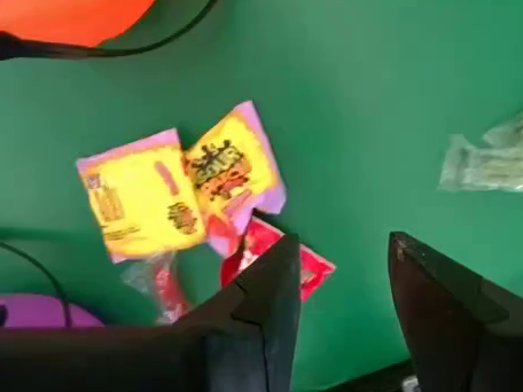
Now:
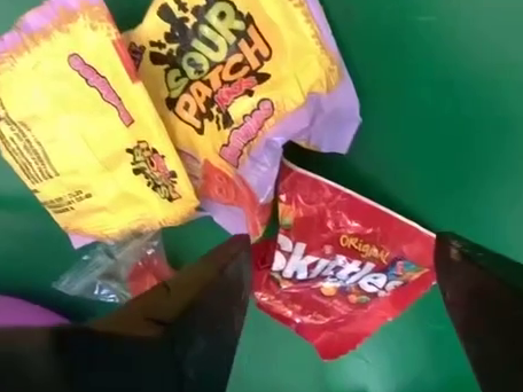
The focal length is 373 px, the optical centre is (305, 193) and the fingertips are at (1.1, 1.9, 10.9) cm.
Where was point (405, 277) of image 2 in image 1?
[304, 279]
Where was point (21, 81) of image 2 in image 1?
[120, 170]
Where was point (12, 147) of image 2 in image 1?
[101, 201]
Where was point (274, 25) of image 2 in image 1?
[253, 159]
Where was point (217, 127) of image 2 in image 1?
[222, 199]
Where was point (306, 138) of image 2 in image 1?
[262, 206]
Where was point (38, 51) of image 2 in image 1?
[136, 157]
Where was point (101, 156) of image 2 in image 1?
[153, 208]
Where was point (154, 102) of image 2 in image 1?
[192, 185]
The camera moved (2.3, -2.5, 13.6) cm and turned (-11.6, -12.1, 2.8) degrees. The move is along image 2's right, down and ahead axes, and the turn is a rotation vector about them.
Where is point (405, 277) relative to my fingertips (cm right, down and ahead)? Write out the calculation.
Same point in image 1: (304, 279)
Lens distortion: small
Corrected for the turn = (304, 279) rotated by (11.6, 12.1, -2.8) degrees = (386, 201)
Parallax in y = 201 - 277 = -76 px
Pixels from centre = 201 - 193 = 8 px
Depth = (focal length · move down - pixels from centre · move ahead) / parallax = (373 · (-2.5) - 8 · 13.6) / (-76) = (-932.5 - 108.8) / (-76) = -1041.3 / (-76) = 13.7 cm
Right of the camera = (x - centre x) · depth / focal length = (405 - 305) · 13.7 / 373 = 3.7 cm
Down from the camera = (y - centre y) · depth / focal length = (277 - 193) · 13.7 / 373 = 3.1 cm
From the fingertips = (right, down, depth) - fingertips = (3.7, 3.1, 13.7) - (1.1, 1.9, 10.9) = (2.6, 1.2, 2.8) cm
Is that point where the fingertips would close? no
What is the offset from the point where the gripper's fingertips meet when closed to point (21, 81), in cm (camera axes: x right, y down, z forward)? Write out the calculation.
Same point in image 1: (120, 170)
Lens distortion: small
Corrected for the turn = (120, 170) rotated by (11.6, 12.1, -2.8) degrees = (204, 104)
Parallax in x = 204 - 21 = 183 px
Pixels from centre = 204 - 305 = -101 px
Depth = (focal length · move right - pixels from centre · move ahead) / parallax = (373 · 2.3 - (-101) · 13.6) / 183 = (857.9 - (-1373.6)) / 183 = 2231.5 / 183 = 12.2 cm
Right of the camera = (x - centre x) · depth / focal length = (21 - 305) · 12.2 / 373 = -9.3 cm
Down from the camera = (y - centre y) · depth / focal length = (81 - 193) · 12.2 / 373 = -3.7 cm
From the fingertips = (right, down, depth) - fingertips = (-9.3, -3.7, 12.2) - (1.1, 1.9, 10.9) = (-10.4, -5.6, 1.3) cm
Is that point where the fingertips would close? no
